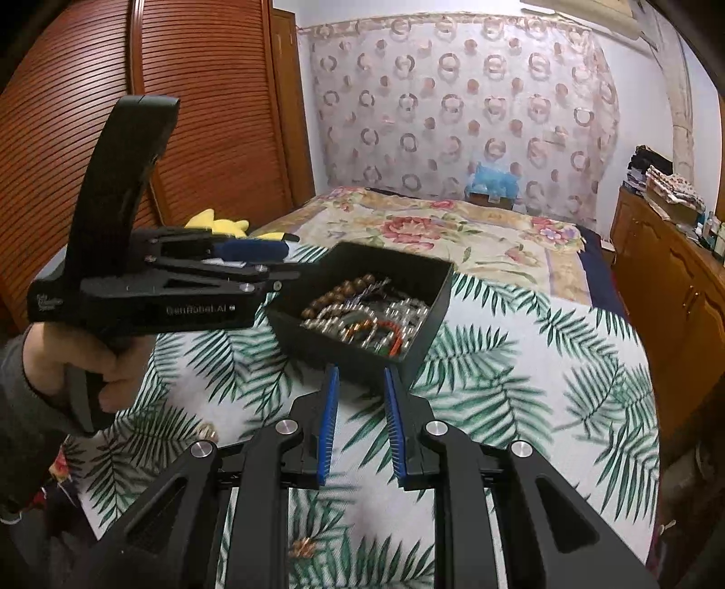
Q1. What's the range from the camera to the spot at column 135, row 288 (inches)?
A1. Roughly 3.3 inches

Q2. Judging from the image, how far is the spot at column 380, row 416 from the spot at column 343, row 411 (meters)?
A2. Roughly 0.030 meters

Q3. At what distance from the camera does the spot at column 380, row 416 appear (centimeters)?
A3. Roughly 20.2 centimeters

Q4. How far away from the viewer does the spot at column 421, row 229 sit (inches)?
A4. Roughly 43.7 inches

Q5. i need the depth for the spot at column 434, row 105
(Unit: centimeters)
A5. Roughly 154.7 centimeters

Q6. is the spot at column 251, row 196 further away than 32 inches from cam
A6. Yes

